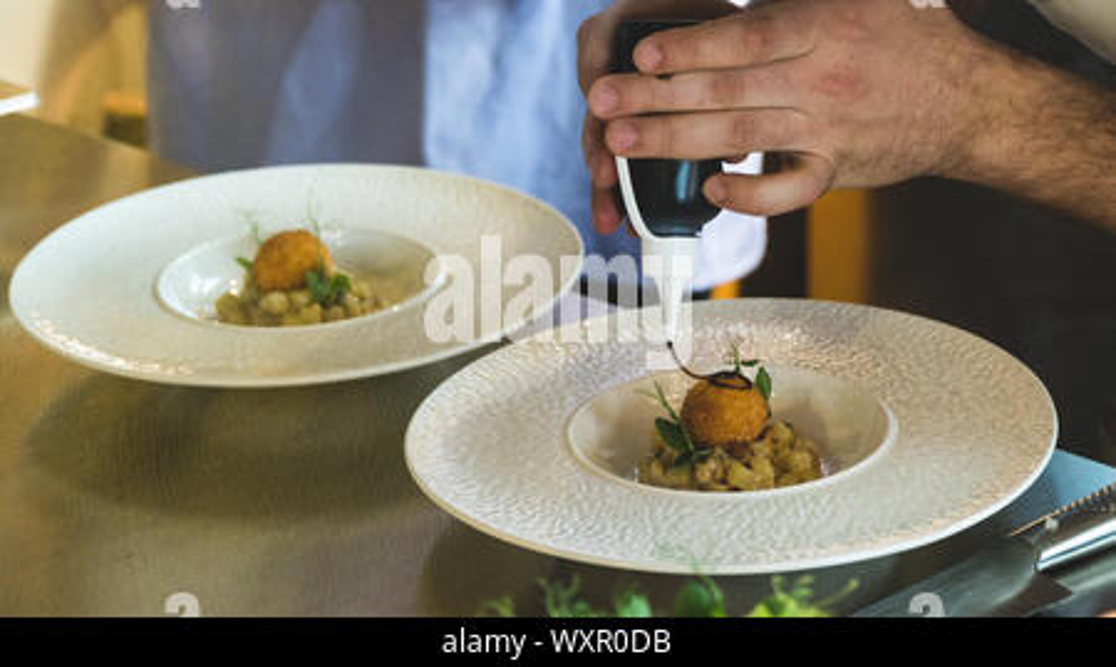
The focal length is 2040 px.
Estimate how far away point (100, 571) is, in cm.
83.8
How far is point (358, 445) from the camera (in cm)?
94.1
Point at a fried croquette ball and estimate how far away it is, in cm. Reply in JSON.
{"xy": [725, 412], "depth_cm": 89.2}
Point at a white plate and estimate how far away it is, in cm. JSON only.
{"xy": [834, 385], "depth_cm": 94.6}
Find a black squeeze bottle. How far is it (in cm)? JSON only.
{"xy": [663, 174], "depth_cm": 89.3}
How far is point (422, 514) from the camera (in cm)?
88.1
